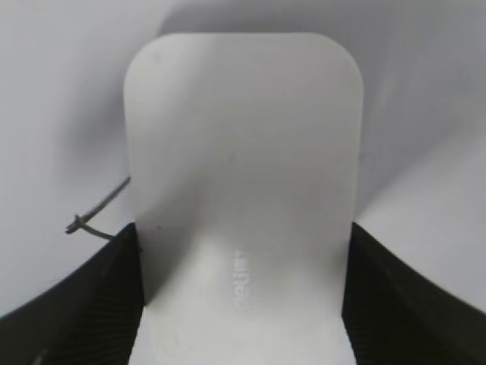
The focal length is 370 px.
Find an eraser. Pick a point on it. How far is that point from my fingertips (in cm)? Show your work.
Where the fingertips would meet: at (241, 246), depth ≈ 12.1 cm
Eraser: at (243, 176), depth ≈ 10.4 cm
Forward = object depth - fingertip depth = 10.4 - 12.1 = -1.7 cm
Right of the fingertips ≈ 0.1 cm
Down from the fingertips ≈ -2.3 cm
Total distance = √(forward² + right² + down²) = √((-1.7)² + 0.1² + (-2.3)²) = 2.9 cm
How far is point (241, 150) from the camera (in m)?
0.102
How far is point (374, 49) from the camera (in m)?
0.131
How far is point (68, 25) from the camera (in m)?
0.130
